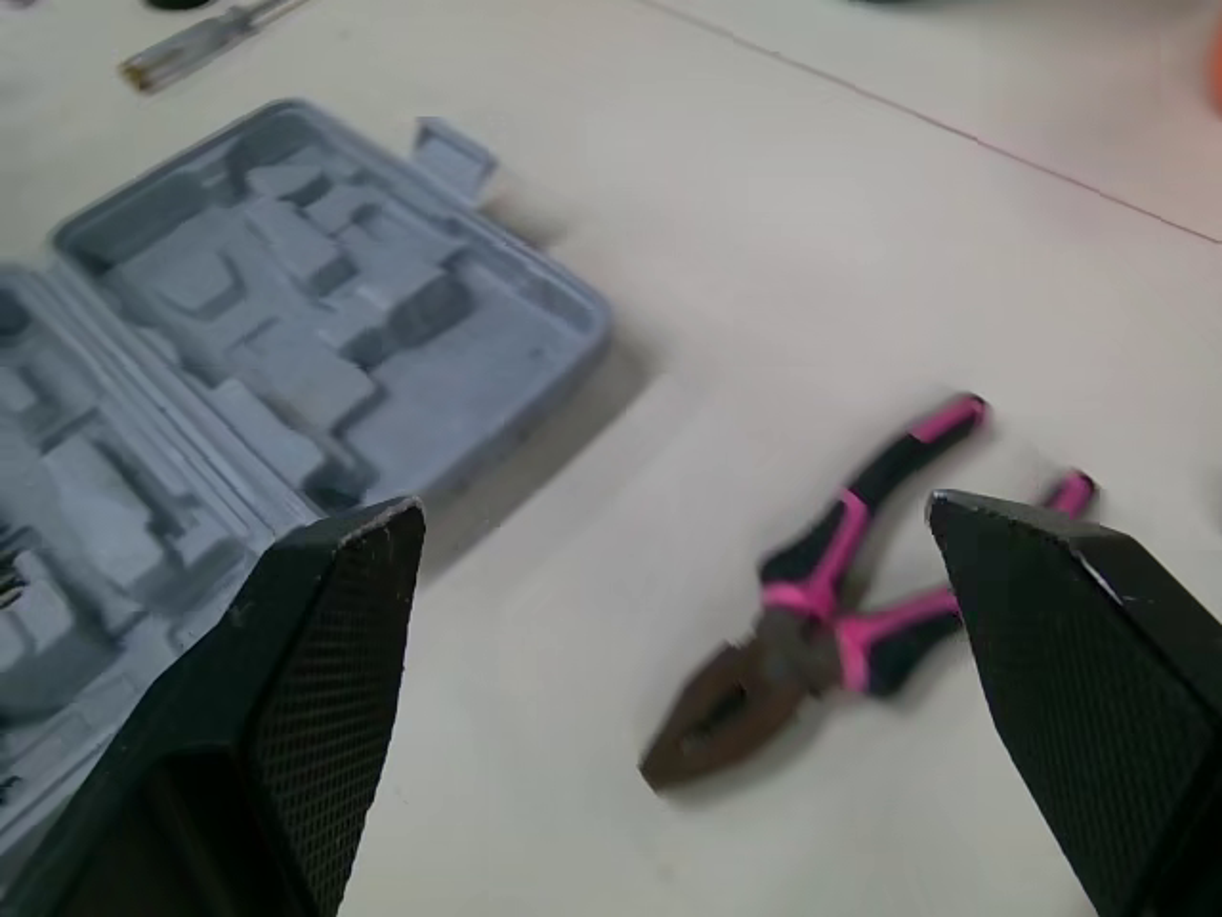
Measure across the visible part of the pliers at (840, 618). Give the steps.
Physical size ≈ 4.7 cm
Endpoints: (777, 551), (901, 682)
Size in pixels = √((901 - 777)² + (682 - 551)²) = 180 px
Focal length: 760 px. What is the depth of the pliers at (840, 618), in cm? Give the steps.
Depth = focal length × physical size / size in pixels = 760 × 4.7 / 180 = 19.8 cm
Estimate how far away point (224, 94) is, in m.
0.366
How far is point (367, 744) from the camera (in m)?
0.077
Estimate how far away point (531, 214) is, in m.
0.308
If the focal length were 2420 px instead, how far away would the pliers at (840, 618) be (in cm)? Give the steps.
Depth = focal length × physical size / size in pixels = 2420 × 4.7 / 180 = 63.2 cm
